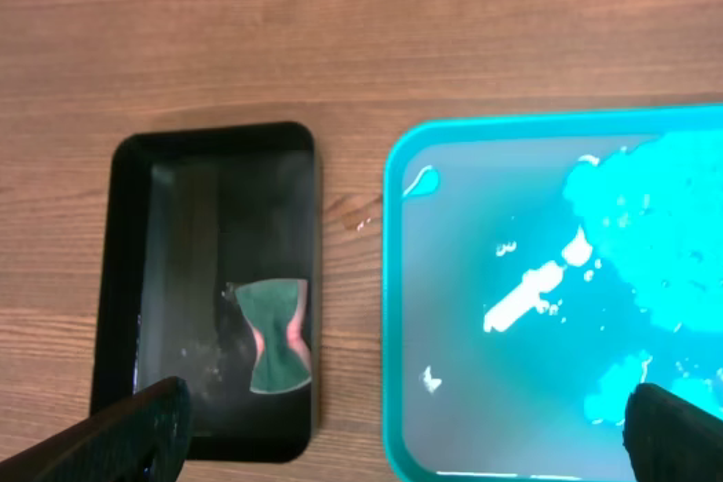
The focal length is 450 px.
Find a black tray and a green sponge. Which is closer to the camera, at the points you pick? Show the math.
Black tray: pixel (148, 271), depth ≈ 41.0 cm
Green sponge: pixel (273, 338), depth ≈ 35.6 cm
Depths: 35.6 < 41.0
Closer to the camera: green sponge
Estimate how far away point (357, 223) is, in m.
0.393
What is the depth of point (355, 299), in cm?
38.3
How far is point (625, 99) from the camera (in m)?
0.379
